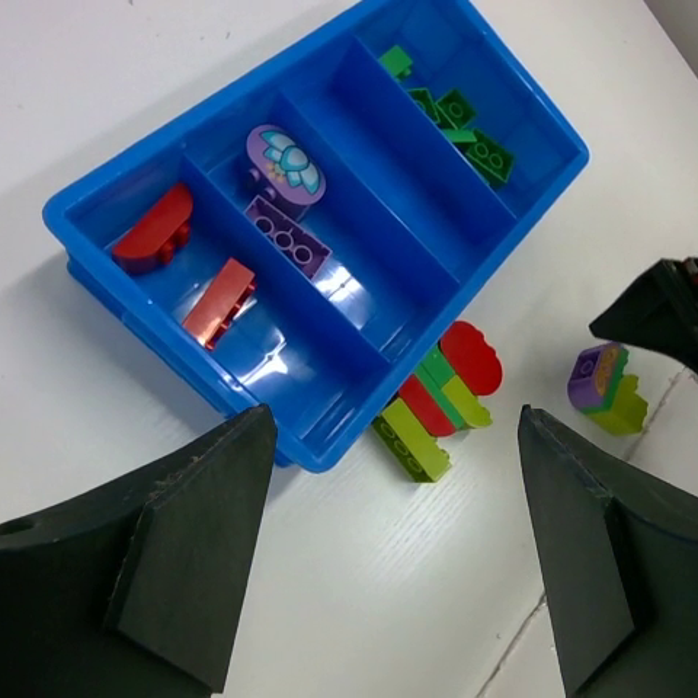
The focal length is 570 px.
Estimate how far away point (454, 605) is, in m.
0.420
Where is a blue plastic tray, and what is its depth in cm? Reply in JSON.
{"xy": [348, 349], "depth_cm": 38.6}
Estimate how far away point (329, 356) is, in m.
0.408
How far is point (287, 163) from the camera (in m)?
0.391
